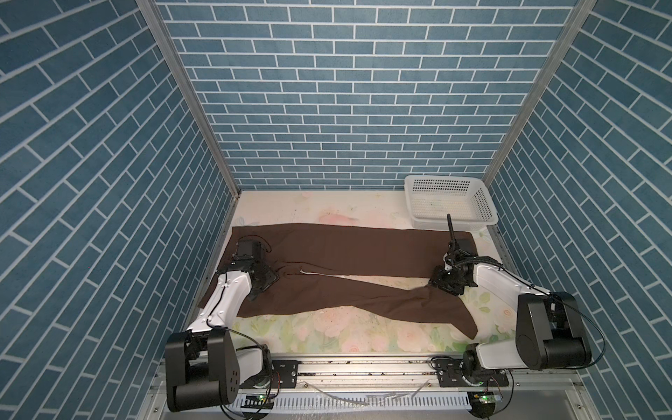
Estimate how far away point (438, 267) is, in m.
0.841
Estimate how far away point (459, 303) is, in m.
0.884
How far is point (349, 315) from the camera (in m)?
0.865
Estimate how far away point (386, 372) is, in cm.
76.7
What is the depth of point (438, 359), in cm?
77.5
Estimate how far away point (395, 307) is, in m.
0.868
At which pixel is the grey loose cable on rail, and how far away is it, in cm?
(428, 381), 74.3 cm
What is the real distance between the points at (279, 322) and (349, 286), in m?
0.266
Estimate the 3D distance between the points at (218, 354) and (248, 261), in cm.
25.4
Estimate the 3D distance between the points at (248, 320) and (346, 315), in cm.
32.7
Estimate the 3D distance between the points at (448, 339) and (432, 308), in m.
0.103
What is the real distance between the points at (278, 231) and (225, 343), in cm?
68.2
